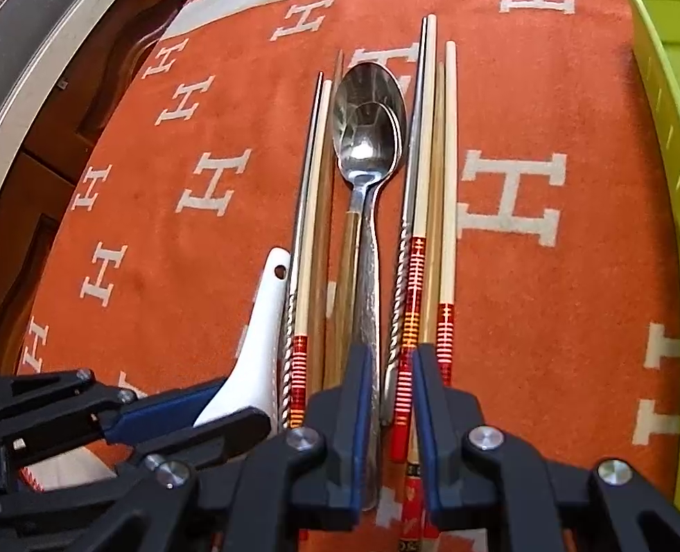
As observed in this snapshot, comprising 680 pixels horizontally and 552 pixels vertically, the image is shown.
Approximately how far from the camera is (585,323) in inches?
5.41

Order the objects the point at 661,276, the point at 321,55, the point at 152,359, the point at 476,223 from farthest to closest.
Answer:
the point at 321,55 > the point at 152,359 > the point at 476,223 > the point at 661,276

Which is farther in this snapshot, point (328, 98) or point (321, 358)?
point (328, 98)

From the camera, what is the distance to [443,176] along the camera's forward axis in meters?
0.180

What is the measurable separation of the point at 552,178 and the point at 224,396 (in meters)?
0.162

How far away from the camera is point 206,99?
0.967ft

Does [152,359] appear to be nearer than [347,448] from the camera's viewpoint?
No

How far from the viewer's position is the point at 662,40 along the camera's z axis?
14.8cm

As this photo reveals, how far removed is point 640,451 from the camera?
0.113 meters

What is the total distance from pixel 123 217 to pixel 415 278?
0.767 feet

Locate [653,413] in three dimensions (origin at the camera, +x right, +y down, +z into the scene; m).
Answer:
(0.108, 0.052, 0.115)

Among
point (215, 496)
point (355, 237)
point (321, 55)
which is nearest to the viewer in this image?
point (215, 496)

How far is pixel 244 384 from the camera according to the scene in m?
0.165

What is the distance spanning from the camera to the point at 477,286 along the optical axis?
161mm

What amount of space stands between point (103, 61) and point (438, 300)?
1.757 feet

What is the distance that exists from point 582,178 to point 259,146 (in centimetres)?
18.0

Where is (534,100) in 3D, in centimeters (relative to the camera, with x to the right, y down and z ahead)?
(9.2, -8.4, 17.6)

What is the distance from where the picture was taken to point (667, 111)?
119 mm

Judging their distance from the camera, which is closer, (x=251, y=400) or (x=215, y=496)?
(x=215, y=496)

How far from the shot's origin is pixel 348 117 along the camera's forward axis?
19.8 centimetres

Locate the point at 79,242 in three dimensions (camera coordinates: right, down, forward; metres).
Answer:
(-0.224, -0.024, 0.314)

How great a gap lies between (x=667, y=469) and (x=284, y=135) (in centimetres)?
25.0

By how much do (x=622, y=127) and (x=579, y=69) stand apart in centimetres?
4.2
